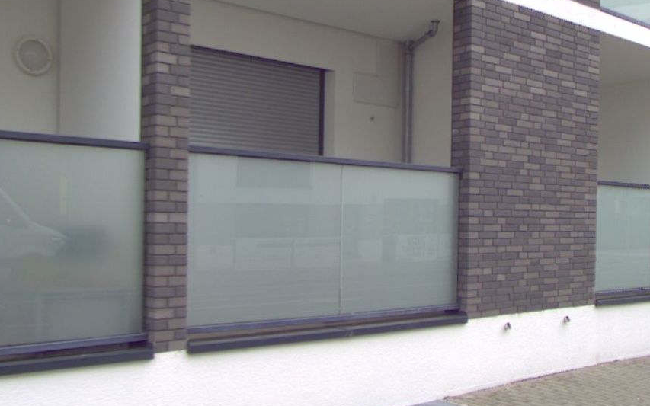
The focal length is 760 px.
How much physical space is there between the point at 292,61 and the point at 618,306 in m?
4.18

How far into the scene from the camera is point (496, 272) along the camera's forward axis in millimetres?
6537

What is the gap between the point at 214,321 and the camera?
4882 mm

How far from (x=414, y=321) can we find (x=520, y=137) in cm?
203

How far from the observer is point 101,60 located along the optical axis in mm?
5310

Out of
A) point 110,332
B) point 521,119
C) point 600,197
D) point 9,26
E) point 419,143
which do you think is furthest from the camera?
point 419,143

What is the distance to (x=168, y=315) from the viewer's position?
4.58 metres

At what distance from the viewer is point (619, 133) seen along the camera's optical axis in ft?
34.0

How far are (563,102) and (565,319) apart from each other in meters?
2.01

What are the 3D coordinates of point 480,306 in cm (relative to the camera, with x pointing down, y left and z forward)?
(86, -133, 643)

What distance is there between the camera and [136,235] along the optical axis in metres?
4.66

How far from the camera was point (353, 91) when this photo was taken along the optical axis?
7868mm

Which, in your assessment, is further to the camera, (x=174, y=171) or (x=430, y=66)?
(x=430, y=66)

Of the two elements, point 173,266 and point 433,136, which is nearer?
point 173,266

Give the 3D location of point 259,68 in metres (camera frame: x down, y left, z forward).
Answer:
(-1.24, 0.62, 7.36)

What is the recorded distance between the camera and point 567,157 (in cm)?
722

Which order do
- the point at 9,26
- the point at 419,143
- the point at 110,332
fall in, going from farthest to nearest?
the point at 419,143 > the point at 9,26 > the point at 110,332

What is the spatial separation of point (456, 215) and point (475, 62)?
1247 mm

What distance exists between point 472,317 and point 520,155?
1486 millimetres

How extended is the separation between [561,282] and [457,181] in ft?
5.43

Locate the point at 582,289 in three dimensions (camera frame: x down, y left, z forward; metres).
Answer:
(0.81, -2.54, 7.36)

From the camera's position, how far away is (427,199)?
20.2 feet

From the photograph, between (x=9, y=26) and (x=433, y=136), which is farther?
(x=433, y=136)
